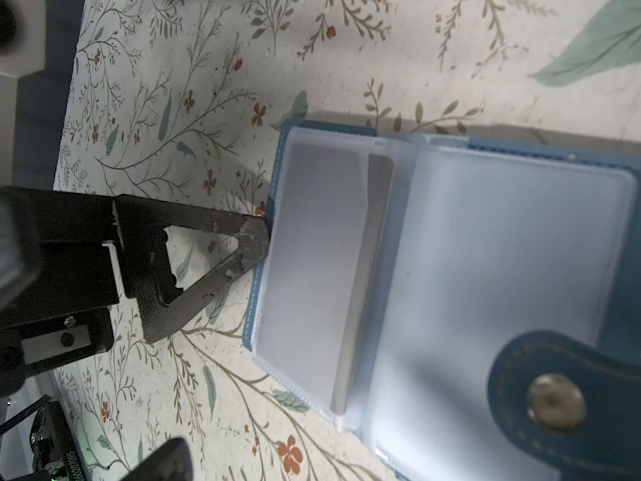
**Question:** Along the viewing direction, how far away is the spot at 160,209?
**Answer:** 19.4 cm.

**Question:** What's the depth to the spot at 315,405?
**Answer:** 14.7 cm.

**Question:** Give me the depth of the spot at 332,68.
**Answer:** 17.0 cm.

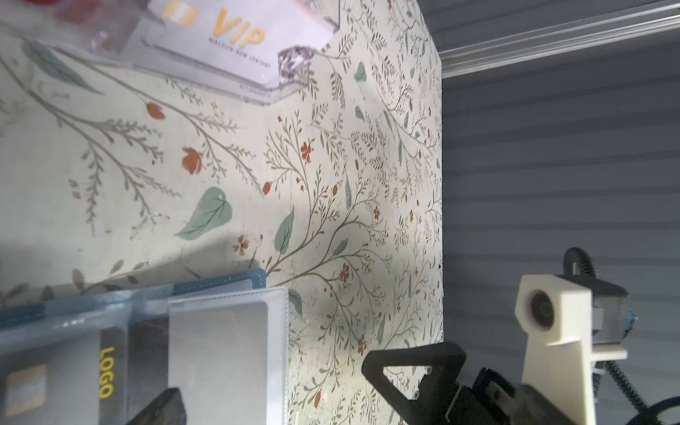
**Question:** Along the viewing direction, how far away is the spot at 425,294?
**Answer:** 52.4 cm.

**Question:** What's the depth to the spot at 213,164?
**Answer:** 16.9 cm.

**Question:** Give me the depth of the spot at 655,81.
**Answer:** 56.2 cm.

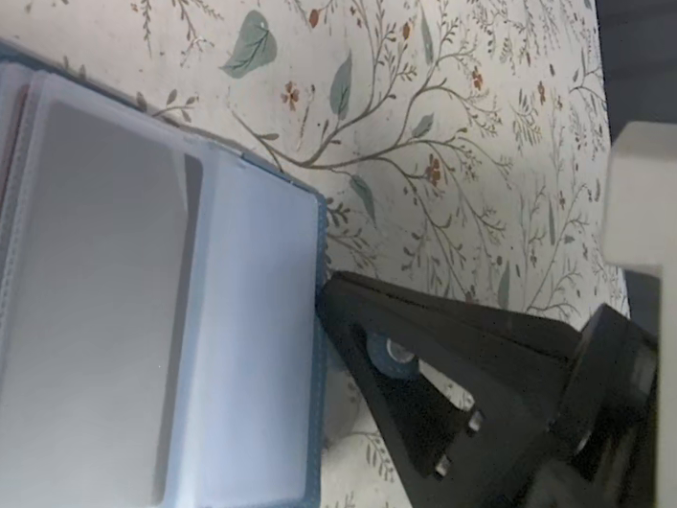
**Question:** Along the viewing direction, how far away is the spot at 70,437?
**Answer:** 15.3 cm.

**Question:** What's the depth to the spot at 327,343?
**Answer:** 25.6 cm.

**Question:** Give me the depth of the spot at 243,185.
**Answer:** 20.8 cm.

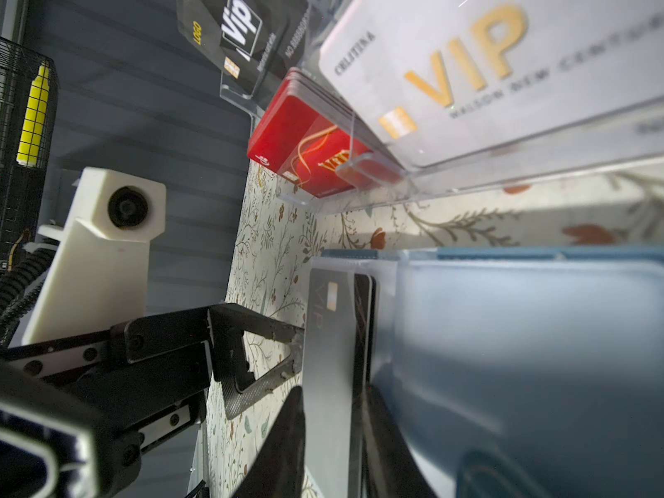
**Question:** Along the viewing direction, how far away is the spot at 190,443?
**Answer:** 61.9 cm.

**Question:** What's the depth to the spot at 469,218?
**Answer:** 8.8 cm.

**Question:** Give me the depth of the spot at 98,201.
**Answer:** 13.3 cm.

